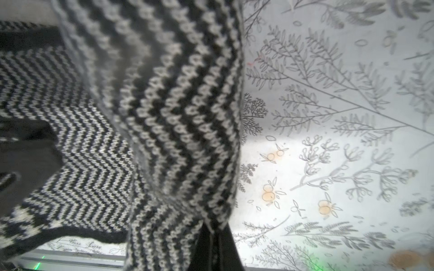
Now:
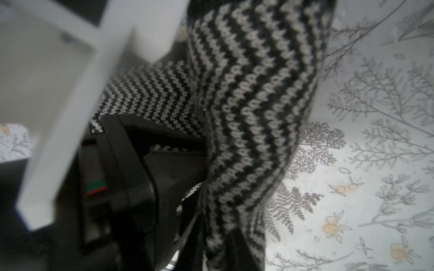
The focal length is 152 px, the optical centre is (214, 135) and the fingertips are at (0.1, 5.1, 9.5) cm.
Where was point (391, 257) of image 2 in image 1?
[320, 214]
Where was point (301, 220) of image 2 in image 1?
[242, 192]
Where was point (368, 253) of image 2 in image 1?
[301, 214]
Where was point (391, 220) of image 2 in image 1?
[315, 179]
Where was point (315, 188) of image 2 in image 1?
[249, 159]
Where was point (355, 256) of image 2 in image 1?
[292, 219]
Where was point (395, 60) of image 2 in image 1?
[294, 27]
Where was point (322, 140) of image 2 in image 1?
[247, 110]
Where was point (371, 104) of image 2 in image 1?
[282, 71]
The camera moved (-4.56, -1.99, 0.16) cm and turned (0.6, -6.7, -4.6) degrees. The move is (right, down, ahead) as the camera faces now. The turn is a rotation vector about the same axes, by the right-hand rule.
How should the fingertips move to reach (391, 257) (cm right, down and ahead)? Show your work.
In image 1: (320, 214)
Lens distortion: small
With the camera's turn undone = (320, 214) rotated by (-0.6, 6.7, 4.6) degrees = (342, 233)
Parallax in x = 342 - 391 = -49 px
Pixels from centre = 342 - 214 = 128 px
Depth = (focal length * move right - pixels from centre * move ahead) / parallax = (152 * (-4.56) - 128 * 0.16) / (-49) = (-693.12 - 20.48) / (-49) = -713.6 / (-49) = 14.6 cm
Right of the camera: about 17.0 cm
Down from the camera: about 11.0 cm
Offset = (right, down, depth) - fingertips = (17.0, 11.0, 14.6) - (0.1, 5.1, 9.5) = (16.9, 5.9, 5.1) cm
Is that point where the fingertips would close? no
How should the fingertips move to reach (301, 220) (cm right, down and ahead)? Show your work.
In image 1: (242, 192)
Lens distortion: small
With the camera's turn undone = (242, 192) rotated by (-0.6, 6.7, 4.6) degrees = (256, 198)
Parallax in x = 256 - 301 = -45 px
Pixels from centre = 256 - 214 = 42 px
Depth = (focal length * move right - pixels from centre * move ahead) / parallax = (152 * (-4.56) - 42 * 0.16) / (-45) = (-693.12 - 6.72) / (-45) = -699.84 / (-45) = 15.6 cm
Right of the camera: about 8.9 cm
Down from the camera: about 8.1 cm
Offset = (right, down, depth) - fingertips = (8.9, 8.1, 15.6) - (0.1, 5.1, 9.5) = (8.8, 3.0, 6.1) cm
Is that point where the fingertips would close? no
